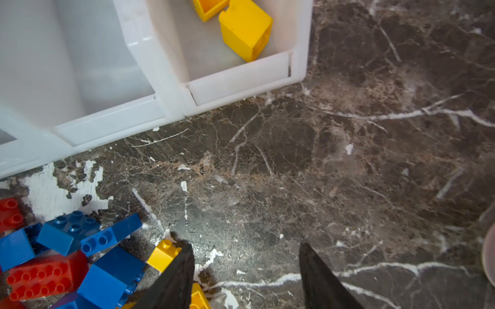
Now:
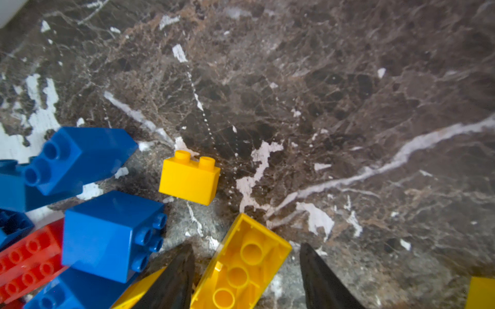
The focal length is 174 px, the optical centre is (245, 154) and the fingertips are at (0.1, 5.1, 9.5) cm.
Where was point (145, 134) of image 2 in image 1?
[148, 220]
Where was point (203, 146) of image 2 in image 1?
[180, 239]
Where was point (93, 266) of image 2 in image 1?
[94, 299]
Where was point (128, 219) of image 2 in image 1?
[124, 275]
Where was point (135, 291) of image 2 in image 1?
out of view
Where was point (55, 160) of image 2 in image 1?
[103, 245]
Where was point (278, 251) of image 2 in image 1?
out of view
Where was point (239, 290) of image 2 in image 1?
out of view
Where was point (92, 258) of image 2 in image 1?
[95, 295]
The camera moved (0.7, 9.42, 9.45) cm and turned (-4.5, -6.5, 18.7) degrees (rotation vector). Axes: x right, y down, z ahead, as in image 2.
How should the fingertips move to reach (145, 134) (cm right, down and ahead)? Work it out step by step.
Match in image 1: (148, 220)
Lens distortion: small, but non-square pixels can throw off triangulation
Depth by eye ≈ 11.8 cm
Right of the camera = (x - centre x) · depth / focal length = (145 - 245) · 11.8 / 174 = -6.8 cm
Down from the camera = (y - centre y) · depth / focal length = (134 - 154) · 11.8 / 174 = -1.4 cm
Offset = (right, down, depth) - fingertips = (-6.8, -1.4, 11.8) - (0.1, 5.1, 9.5) = (-6.9, -6.5, 2.3) cm
Would the fingertips close on that exact spot? no
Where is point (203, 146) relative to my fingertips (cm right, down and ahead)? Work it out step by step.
Match in image 1: (180, 239)
Lens distortion: small, but non-square pixels can throw off triangulation
Depth by eye ≈ 11.6 cm
Right of the camera = (x - centre x) · depth / focal length = (203 - 245) · 11.6 / 174 = -2.8 cm
Down from the camera = (y - centre y) · depth / focal length = (146 - 154) · 11.6 / 174 = -0.5 cm
Offset = (right, down, depth) - fingertips = (-2.8, -0.5, 11.6) - (0.1, 5.1, 9.5) = (-2.9, -5.6, 2.1) cm
Would the fingertips close on that exact spot? no
